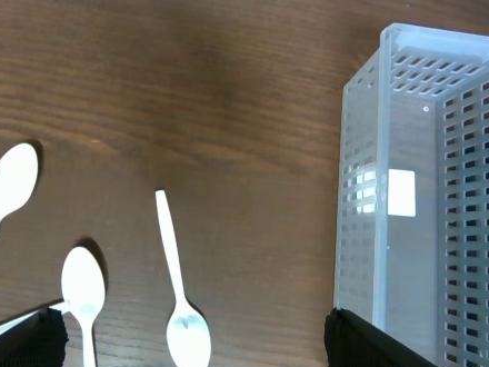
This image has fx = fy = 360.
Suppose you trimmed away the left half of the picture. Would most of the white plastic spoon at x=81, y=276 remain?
no
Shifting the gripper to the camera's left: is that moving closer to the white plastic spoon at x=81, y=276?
yes
